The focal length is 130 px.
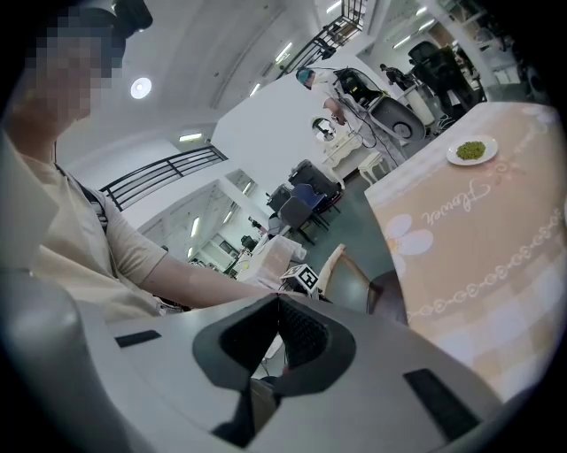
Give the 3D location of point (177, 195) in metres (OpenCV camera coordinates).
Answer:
(-2.020, -0.651, 2.225)

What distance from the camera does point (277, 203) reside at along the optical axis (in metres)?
3.065

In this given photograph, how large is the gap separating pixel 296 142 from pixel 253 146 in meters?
1.133

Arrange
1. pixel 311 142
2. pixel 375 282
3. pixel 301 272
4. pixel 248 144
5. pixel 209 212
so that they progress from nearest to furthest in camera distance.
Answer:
1. pixel 301 272
2. pixel 375 282
3. pixel 311 142
4. pixel 248 144
5. pixel 209 212

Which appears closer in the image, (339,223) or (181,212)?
(339,223)

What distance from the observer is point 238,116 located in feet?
9.057

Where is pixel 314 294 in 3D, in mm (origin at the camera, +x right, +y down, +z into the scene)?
(89, 172, 327)

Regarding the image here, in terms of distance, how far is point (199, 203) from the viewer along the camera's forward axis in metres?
3.587

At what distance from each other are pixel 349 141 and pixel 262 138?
202.9 centimetres

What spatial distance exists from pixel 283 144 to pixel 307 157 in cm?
65.1

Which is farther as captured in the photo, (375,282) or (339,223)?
(339,223)

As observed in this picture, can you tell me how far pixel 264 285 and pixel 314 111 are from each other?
3.333 metres

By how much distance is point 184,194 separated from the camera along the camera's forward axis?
234.1 centimetres

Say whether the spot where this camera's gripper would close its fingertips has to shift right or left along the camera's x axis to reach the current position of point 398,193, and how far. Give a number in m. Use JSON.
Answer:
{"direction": "right", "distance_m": 0.352}

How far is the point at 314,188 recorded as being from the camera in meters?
2.544

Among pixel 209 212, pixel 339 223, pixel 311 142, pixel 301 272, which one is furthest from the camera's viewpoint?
pixel 209 212

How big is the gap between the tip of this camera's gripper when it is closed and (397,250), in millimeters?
265

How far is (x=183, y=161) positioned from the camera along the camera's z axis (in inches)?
109.23

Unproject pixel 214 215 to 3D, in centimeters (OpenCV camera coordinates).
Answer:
(-247.5, -51.2, 476.8)

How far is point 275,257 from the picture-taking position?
1.381m

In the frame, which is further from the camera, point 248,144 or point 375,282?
point 248,144

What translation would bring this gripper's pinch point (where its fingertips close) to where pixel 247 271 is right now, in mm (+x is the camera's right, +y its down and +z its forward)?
(-350, 411, 1304)

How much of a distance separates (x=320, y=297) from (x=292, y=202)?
5.082 ft

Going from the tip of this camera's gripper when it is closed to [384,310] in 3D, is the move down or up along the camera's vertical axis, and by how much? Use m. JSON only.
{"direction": "down", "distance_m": 0.262}

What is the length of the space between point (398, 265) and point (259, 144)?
12.219 ft

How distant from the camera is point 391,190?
0.345 meters

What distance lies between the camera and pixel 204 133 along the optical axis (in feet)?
13.872
